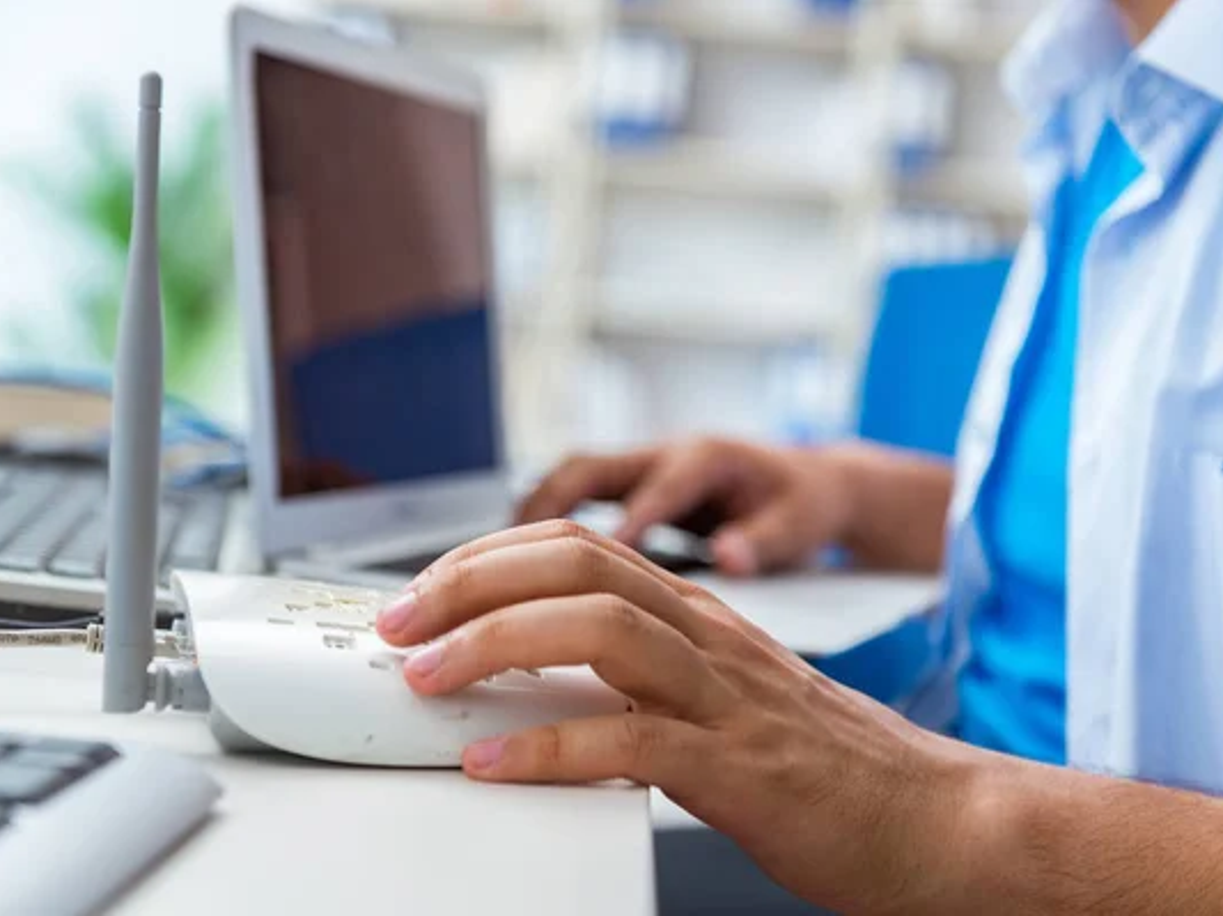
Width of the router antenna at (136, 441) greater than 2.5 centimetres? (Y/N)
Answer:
N
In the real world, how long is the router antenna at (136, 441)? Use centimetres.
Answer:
17.8 centimetres
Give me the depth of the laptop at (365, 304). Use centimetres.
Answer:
112.6 centimetres
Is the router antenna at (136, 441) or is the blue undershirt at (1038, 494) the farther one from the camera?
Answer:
the blue undershirt
